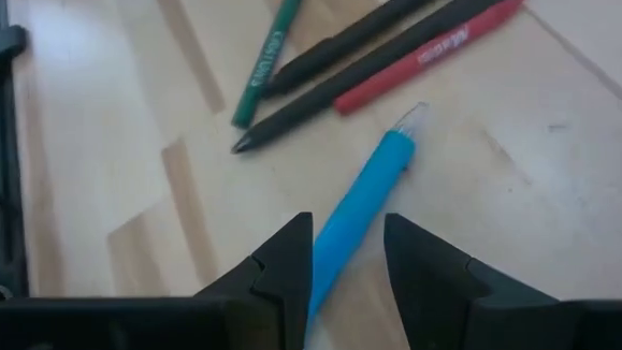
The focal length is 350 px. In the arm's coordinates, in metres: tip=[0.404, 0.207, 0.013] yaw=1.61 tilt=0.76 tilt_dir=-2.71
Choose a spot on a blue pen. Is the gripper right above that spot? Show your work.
Blue pen: at (363, 201)
Where the gripper would land: (363, 233)
Error right in the picture ≈ 0.000 m
Error up in the picture ≈ 0.012 m
Picture right, in the arm's axes = (cos(yaw), sin(yaw)) = (cos(1.61), sin(1.61)) = (-0.039, 0.999)
Picture up, in the arm's axes = (-sin(yaw), cos(yaw)) = (-0.999, -0.039)
Move = error right × picture right + error up × picture up = 0.000 × (-0.039, 0.999) + 0.012 × (-0.999, -0.039) = (-0.012, 0.000) m
New position = tip + move = (0.404, 0.207) + (-0.012, 0.000) = (0.392, 0.207) m
Distance to move = √((-0.012)² + 0.000²) = 0.012 m
Lined up (within 0.02 m)? 0.012 < 0.02, so yes
